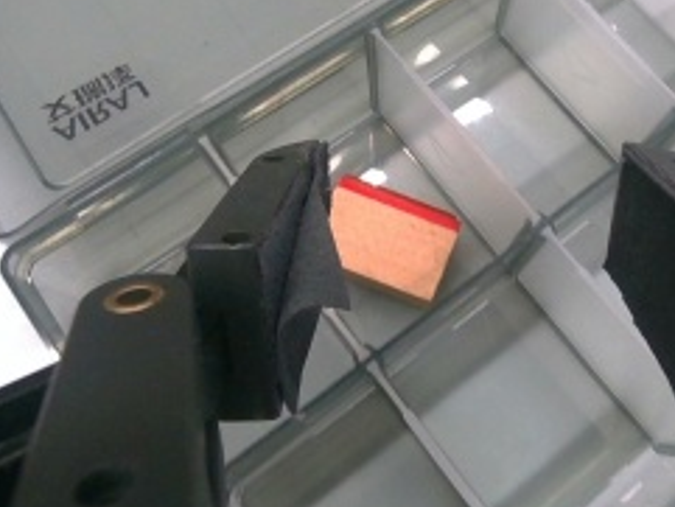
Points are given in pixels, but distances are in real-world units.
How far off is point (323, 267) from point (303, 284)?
0.6 centimeters

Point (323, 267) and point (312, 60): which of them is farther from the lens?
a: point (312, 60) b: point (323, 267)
a

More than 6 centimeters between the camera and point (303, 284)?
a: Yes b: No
a

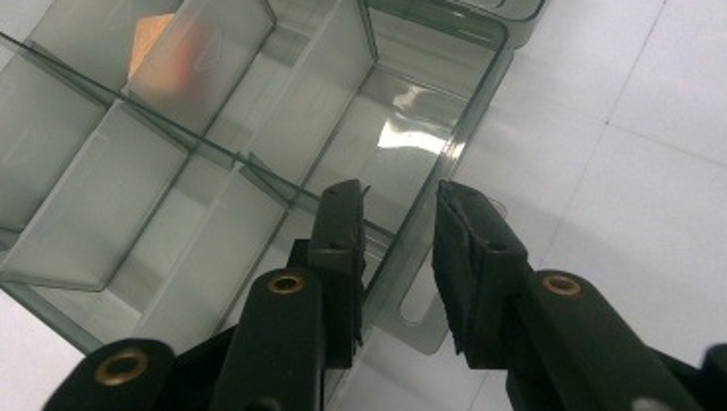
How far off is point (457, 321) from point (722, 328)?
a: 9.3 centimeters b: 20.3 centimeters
a

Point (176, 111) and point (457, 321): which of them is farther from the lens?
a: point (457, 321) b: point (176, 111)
b

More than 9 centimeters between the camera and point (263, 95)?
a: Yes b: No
a

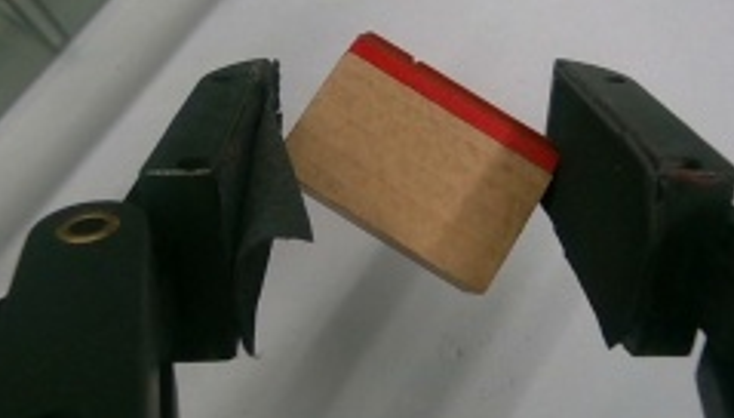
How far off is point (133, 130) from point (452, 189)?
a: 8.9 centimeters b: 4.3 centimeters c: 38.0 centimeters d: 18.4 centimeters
a

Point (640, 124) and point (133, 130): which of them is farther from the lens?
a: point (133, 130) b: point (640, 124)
a

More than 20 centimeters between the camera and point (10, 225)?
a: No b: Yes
a

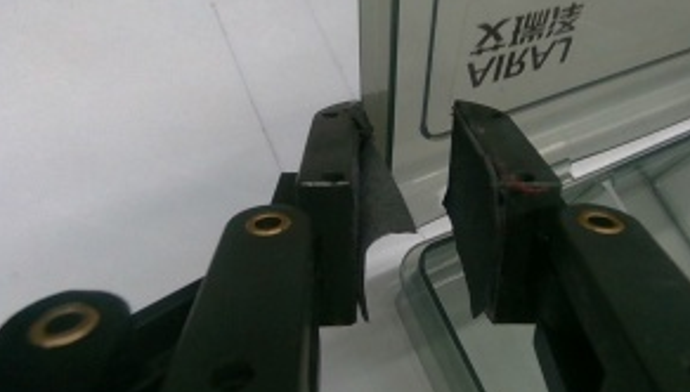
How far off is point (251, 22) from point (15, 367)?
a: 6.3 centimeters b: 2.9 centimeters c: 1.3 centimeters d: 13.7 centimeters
d

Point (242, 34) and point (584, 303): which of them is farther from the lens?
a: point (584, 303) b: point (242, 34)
b

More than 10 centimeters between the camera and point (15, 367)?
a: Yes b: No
b

